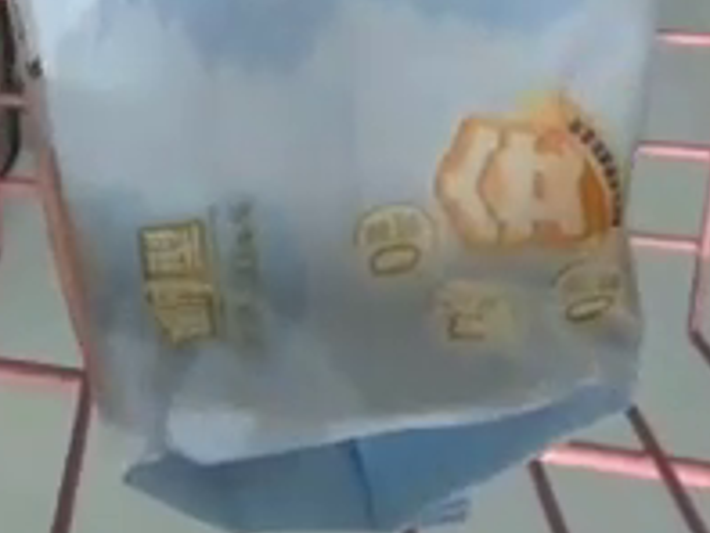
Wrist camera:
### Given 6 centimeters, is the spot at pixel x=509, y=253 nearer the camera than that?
no

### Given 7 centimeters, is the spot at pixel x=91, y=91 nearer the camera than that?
no

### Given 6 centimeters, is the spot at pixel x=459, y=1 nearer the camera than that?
no

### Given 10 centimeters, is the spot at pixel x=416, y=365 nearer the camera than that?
no

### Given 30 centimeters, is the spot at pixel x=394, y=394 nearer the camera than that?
yes

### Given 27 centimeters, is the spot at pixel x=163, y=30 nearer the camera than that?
yes

